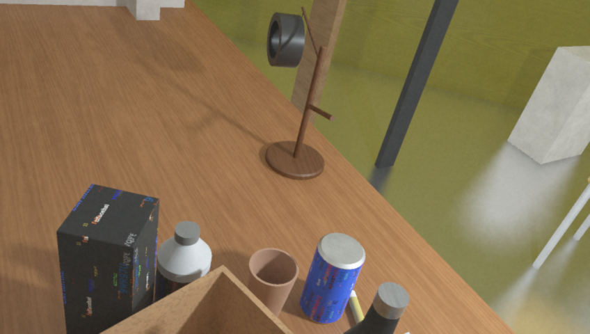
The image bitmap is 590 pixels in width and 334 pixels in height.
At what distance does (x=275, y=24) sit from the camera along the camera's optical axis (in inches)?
40.07

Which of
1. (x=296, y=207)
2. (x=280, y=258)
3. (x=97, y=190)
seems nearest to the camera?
(x=97, y=190)

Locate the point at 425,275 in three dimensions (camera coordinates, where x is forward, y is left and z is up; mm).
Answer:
(816, -219, -183)

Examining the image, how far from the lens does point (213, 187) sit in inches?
35.00

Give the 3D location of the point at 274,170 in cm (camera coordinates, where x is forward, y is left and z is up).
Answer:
(96.4, 4.1, -0.8)

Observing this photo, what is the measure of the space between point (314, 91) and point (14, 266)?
0.559m

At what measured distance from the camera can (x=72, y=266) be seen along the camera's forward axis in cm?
48.4

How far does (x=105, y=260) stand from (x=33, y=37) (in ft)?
3.178

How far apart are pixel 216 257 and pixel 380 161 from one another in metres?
1.677

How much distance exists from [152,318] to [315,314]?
246mm

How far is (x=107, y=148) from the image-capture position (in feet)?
3.009

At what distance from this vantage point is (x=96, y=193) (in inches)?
20.12

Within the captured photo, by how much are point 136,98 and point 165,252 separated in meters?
0.585

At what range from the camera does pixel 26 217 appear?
0.740 m

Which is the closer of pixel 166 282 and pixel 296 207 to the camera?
pixel 166 282

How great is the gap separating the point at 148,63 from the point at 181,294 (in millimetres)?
837

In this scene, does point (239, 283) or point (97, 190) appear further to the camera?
point (239, 283)

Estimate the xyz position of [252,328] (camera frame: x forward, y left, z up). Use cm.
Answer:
(56.9, 4.9, -18.8)

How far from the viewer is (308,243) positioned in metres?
0.820

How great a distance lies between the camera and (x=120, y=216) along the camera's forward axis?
1.609 feet

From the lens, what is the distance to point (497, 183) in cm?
248.5

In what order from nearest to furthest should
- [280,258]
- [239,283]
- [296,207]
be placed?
1. [239,283]
2. [280,258]
3. [296,207]
